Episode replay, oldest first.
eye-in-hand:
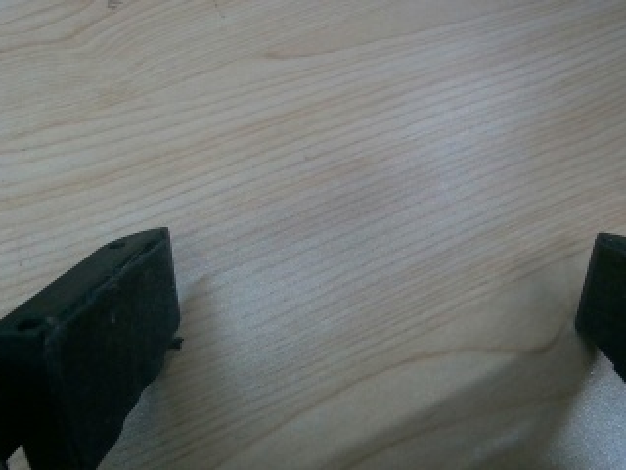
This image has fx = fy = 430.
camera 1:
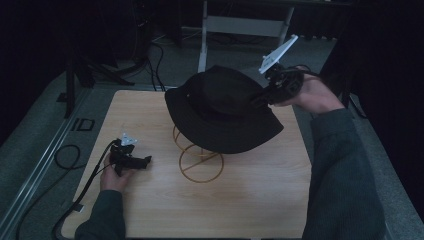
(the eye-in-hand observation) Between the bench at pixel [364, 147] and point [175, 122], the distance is six centimetres.
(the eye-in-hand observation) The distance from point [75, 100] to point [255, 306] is nine centimetres.
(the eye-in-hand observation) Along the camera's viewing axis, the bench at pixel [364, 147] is twelve centimetres out.
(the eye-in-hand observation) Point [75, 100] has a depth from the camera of thirteen centimetres.
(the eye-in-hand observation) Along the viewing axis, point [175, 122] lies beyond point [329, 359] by three centimetres.
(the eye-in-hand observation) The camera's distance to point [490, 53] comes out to thirteen centimetres.
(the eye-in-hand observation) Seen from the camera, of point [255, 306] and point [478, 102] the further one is point [478, 102].
